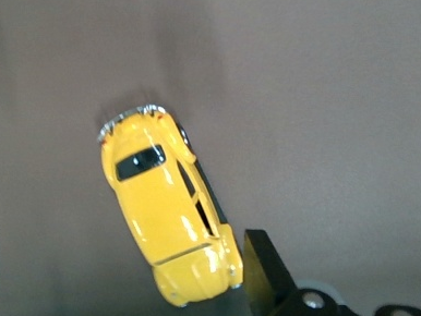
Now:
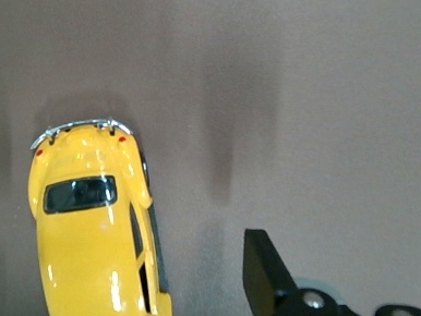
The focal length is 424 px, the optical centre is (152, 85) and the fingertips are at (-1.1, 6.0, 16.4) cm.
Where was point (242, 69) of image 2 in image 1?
[238, 41]
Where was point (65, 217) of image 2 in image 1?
[134, 181]
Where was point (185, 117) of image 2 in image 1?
[205, 89]
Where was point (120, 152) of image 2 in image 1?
[161, 126]
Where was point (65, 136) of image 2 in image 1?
[120, 126]
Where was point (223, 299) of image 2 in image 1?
[272, 220]
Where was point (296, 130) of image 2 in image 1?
[293, 76]
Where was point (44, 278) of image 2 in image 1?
[131, 228]
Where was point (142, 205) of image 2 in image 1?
[188, 161]
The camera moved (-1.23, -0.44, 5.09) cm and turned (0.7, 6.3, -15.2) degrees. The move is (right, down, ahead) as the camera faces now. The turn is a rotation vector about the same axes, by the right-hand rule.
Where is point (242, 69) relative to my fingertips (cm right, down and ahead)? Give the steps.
Same point in image 1: (238, 41)
Lens distortion: small
With the camera's turn undone = (238, 41) rotated by (-0.7, -6.3, 15.2) degrees = (198, 64)
Disparity in x = 198 − 242 = -44 px
Pixels from centre = 198 − 152 = 46 px
Depth = (focal length × move right − pixels from centre × move ahead) ÷ disparity = (424 × (-1.23) − 46 × 5.09) ÷ (-44) = (-521.52 − 234.14) ÷ (-44) = -755.66 ÷ (-44) = 17.2 cm
Right of the camera = (x − centre x) × depth ÷ focal length = (242 − 152) × 17.2 ÷ 424 = 3.7 cm
Down from the camera = (y − centre y) × depth ÷ focal length = (69 − 85) × 17.2 ÷ 424 = -0.6 cm
Offset = (right, down, depth) − fingertips = (3.7, -0.6, 17.2) − (-1.1, 6.0, 16.4) = (4.8, -6.6, 0.8) cm
Between the fingers? no
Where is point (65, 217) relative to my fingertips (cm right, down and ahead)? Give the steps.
Same point in image 1: (134, 181)
Lens distortion: small
With the camera's turn undone = (134, 181) rotated by (-0.7, -6.3, 15.2) degrees = (62, 173)
Disparity in y = 173 − 217 = -44 px
Pixels from centre = 173 − 85 = 88 px
Depth = (focal length × move down − pixels from centre × move ahead) ÷ disparity = (424 × (-0.44) − 88 × 5.09) ÷ (-44) = (-186.56 − 447.92) ÷ (-44) = -634.48 ÷ (-44) = 14.4 cm
Right of the camera = (x − centre x) × depth ÷ focal length = (65 − 152) × 14.4 ÷ 424 = -3.0 cm
Down from the camera = (y − centre y) × depth ÷ focal length = (217 − 85) × 14.4 ÷ 424 = 4.5 cm
Offset = (right, down, depth) − fingertips = (-3.0, 4.5, 14.4) − (-1.1, 6.0, 16.4) = (-1.9, -1.5, -2.0) cm
Between the fingers? maybe
